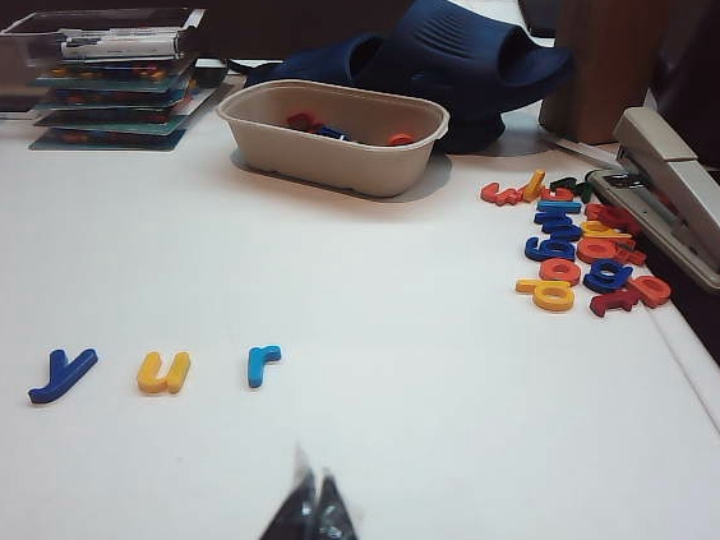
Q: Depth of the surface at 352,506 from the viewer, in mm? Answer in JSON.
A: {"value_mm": 239}
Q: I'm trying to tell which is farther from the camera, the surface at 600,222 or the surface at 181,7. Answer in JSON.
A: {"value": "surface at 181,7"}
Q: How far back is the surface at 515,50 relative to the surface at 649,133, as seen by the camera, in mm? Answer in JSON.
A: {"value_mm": 116}
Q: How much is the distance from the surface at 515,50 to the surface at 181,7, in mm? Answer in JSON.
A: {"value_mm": 377}
